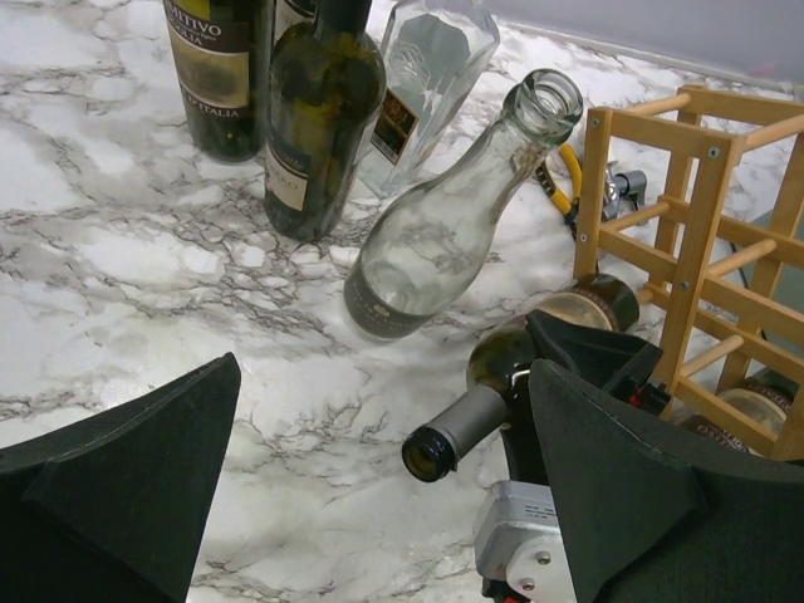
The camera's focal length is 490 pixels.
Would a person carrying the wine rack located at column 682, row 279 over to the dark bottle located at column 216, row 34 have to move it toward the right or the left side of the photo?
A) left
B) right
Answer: A
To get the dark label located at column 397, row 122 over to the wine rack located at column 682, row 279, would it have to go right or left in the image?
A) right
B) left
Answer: A
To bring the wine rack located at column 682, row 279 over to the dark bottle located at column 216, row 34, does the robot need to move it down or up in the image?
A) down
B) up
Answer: B
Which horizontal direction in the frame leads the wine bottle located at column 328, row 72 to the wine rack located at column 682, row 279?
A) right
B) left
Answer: A
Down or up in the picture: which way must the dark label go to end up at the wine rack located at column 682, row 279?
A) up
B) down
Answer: B
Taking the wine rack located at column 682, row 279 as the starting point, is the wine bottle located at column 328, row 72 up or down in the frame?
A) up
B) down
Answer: A
